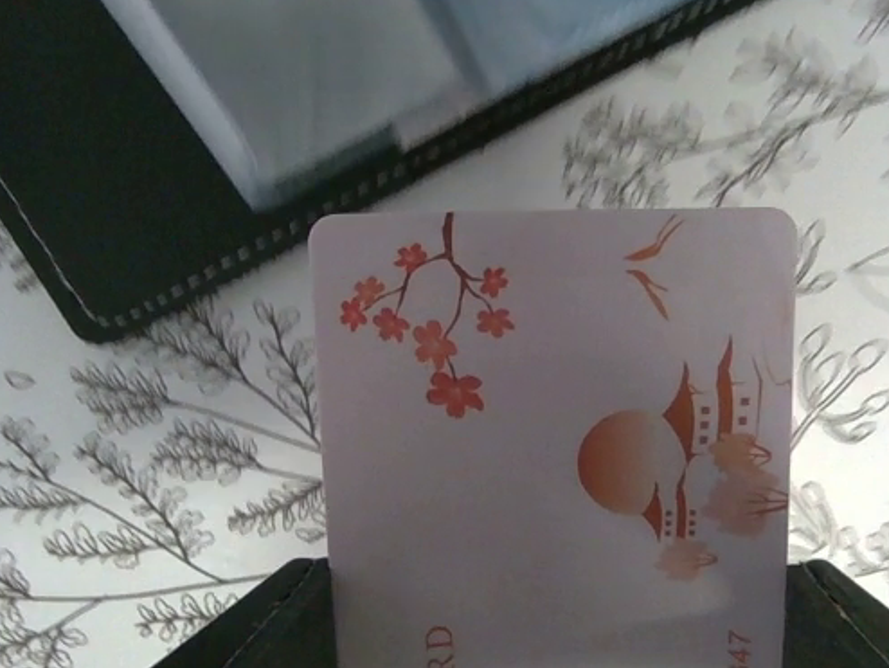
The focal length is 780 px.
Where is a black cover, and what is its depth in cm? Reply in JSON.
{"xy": [128, 218], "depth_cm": 11.9}
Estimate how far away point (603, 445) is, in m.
0.089
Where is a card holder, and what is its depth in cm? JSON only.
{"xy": [87, 132], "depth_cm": 11.7}
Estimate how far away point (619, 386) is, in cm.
8.8
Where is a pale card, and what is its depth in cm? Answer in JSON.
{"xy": [558, 344], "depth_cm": 8.7}
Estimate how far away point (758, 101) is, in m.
0.125
